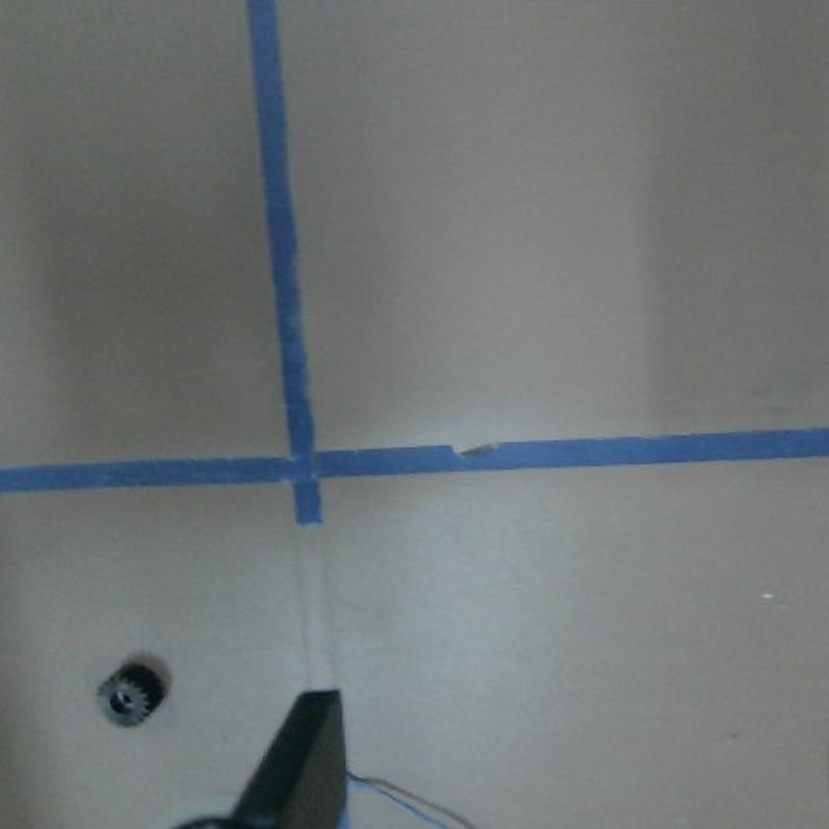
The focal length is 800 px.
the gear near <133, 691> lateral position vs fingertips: 16.1 centimeters to the left.
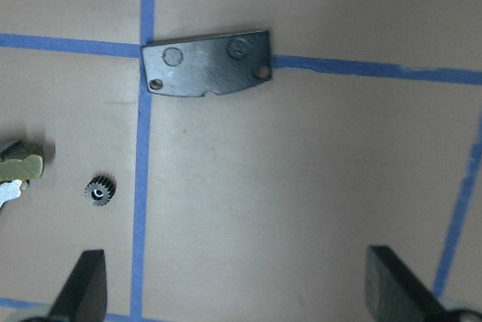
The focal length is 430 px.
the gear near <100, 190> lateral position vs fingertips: 9.1 centimeters to the left.
